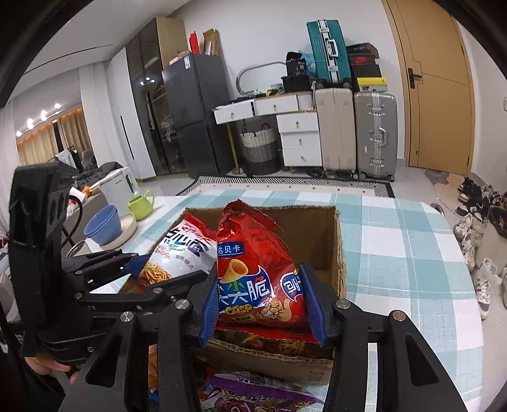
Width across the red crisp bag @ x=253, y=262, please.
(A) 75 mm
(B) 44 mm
B
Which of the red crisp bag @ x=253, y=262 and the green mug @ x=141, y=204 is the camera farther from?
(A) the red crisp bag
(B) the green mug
B
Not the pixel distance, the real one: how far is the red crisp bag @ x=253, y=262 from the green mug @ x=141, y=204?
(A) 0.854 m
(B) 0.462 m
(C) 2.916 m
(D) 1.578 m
A
